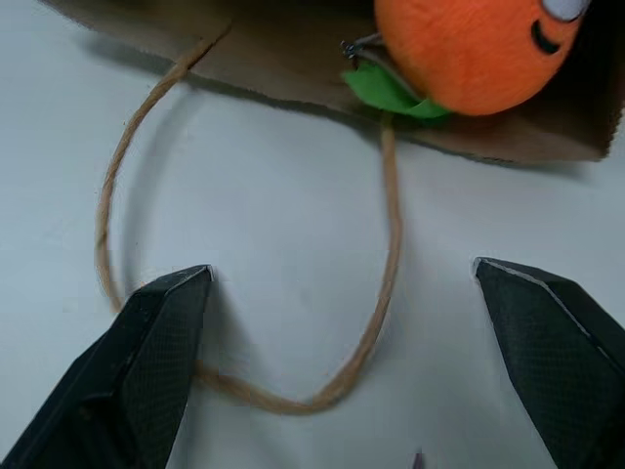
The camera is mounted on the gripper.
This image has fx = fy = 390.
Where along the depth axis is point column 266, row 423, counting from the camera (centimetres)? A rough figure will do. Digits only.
9
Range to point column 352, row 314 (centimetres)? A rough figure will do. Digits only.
10
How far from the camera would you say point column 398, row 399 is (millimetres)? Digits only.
90
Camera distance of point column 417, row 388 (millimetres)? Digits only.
91
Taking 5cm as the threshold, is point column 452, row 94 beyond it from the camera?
Yes.
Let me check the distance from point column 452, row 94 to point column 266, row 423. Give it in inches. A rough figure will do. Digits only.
4
